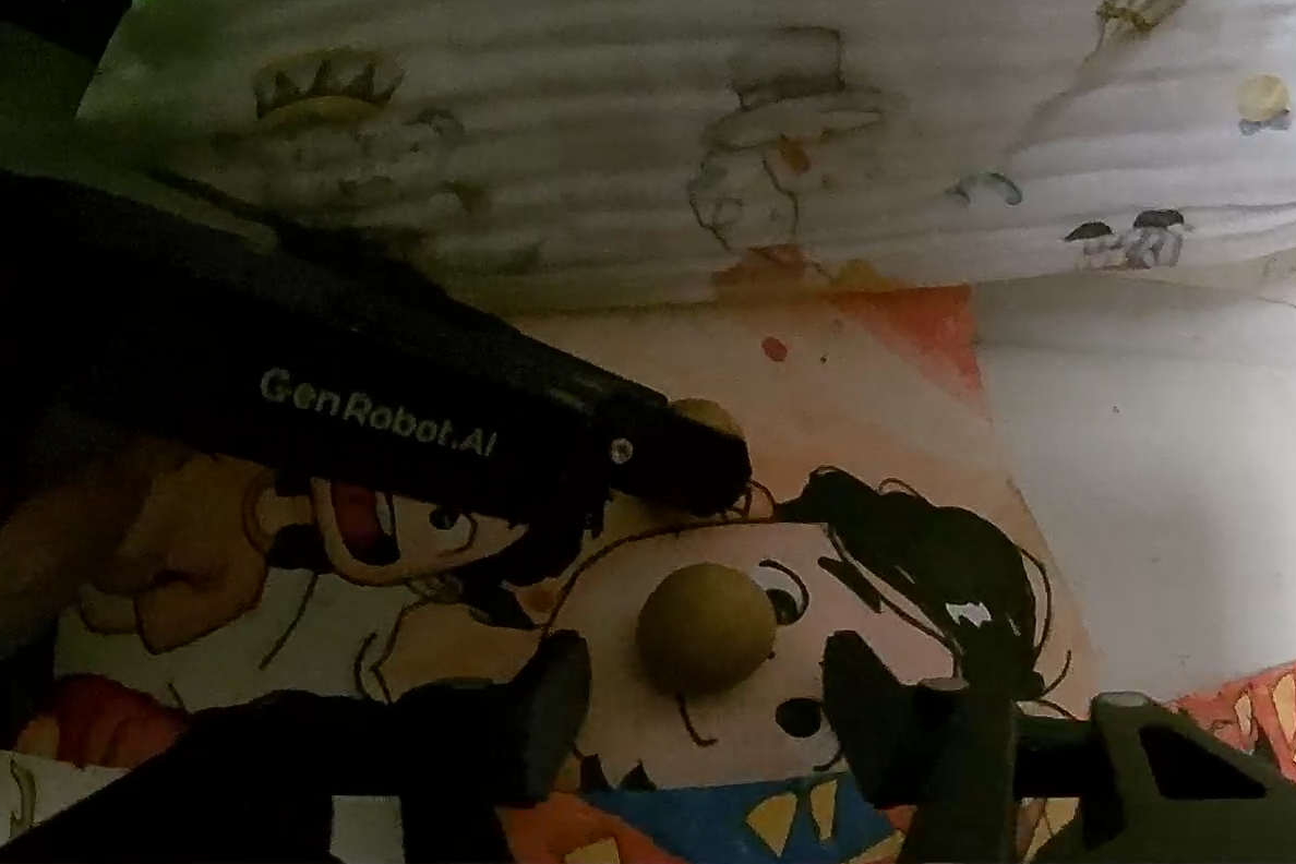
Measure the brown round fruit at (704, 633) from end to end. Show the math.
Actual size ≈ 2.6 cm
Edges: (657, 586), (748, 677)
Apparent size = √((748 − 657)² + (677 − 586)²) = 129 px
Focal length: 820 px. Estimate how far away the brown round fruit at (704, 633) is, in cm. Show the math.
Distance = focal length × actual size / apparent size = 820 × 2.6 / 129 = 16.5 cm
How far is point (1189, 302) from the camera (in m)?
0.24
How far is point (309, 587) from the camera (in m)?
0.17
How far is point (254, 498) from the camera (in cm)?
18.6
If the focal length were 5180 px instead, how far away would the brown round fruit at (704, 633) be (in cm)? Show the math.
Distance = focal length × actual size / apparent size = 5180 × 2.6 / 129 = 104.4 cm
